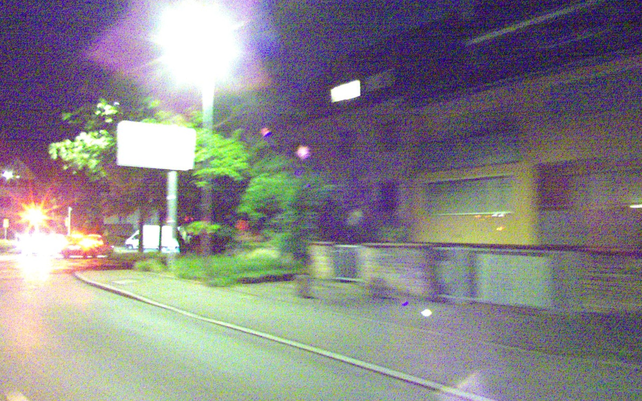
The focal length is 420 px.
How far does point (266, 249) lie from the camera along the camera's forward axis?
14.3 metres

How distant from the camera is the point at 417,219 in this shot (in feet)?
54.7

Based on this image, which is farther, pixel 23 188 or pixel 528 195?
pixel 23 188

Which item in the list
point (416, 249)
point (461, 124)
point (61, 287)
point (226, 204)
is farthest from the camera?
point (461, 124)

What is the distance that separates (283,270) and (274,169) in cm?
432

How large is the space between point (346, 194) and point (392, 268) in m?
5.97

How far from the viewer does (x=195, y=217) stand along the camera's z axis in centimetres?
1694

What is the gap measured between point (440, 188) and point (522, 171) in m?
3.21

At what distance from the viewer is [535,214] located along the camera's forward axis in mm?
13401

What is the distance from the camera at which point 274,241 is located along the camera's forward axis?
14025 millimetres

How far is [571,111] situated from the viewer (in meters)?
13.1

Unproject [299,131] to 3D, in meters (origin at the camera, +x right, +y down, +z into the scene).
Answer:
(-1.19, -3.72, 23.65)

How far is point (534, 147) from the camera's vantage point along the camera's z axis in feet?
44.6

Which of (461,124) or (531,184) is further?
(461,124)

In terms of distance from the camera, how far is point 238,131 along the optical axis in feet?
48.5

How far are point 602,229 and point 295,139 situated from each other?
1578cm

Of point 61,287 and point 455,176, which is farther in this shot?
point 455,176

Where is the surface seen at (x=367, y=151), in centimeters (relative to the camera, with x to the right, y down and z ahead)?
(225, -226, 2000)

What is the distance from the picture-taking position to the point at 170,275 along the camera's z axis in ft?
40.8

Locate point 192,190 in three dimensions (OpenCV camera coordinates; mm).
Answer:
(-5085, -382, 16835)

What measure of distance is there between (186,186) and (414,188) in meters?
8.93

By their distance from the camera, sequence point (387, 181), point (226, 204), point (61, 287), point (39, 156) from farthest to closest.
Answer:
point (39, 156)
point (387, 181)
point (226, 204)
point (61, 287)

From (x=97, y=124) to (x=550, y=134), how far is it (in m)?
20.0
